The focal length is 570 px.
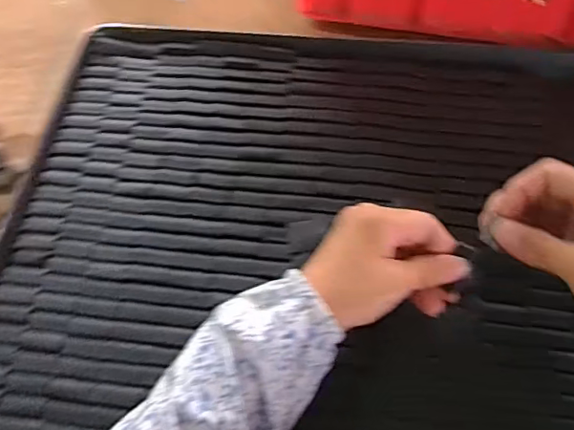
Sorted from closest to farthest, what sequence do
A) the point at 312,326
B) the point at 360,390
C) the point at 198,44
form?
the point at 312,326
the point at 360,390
the point at 198,44

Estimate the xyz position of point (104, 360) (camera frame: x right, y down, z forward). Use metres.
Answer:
(-0.130, 0.104, 0.404)

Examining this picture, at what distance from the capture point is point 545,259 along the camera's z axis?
0.343m

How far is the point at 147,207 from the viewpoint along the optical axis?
0.466 metres

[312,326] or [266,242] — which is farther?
[266,242]

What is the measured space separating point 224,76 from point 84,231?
194 mm

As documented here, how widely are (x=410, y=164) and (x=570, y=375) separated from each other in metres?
0.197

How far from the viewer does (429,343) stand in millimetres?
403

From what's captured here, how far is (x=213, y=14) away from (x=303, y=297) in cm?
39.6

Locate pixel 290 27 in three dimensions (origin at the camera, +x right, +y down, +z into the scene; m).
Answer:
(0.004, -0.197, 0.603)

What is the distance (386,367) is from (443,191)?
0.150 metres

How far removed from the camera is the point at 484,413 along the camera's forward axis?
1.275ft

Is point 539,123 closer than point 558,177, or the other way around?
point 558,177

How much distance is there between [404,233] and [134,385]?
0.693 ft

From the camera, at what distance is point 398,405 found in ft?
1.275

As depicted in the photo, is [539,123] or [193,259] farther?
[539,123]

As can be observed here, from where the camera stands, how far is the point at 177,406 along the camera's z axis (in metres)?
0.321

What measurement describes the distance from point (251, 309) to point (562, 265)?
0.186m

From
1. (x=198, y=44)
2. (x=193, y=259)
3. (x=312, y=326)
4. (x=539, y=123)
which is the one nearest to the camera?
(x=312, y=326)

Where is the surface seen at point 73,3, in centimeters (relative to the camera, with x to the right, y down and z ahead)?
(-23.5, -23.1, 62.6)

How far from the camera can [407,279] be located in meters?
0.367

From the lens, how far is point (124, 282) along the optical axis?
43.2 cm

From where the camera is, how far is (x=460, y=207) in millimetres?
447
